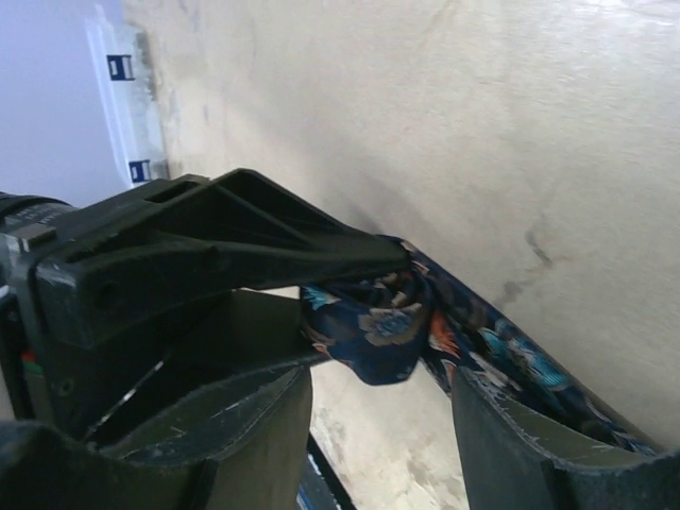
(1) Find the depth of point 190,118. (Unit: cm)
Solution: 45.6 centimetres
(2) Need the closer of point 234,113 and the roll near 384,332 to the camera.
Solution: the roll near 384,332
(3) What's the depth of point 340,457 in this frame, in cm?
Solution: 32.4 centimetres
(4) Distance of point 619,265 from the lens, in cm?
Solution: 11.3 centimetres
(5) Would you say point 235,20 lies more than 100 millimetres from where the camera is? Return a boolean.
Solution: true
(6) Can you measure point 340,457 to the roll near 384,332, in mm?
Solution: 194 millimetres
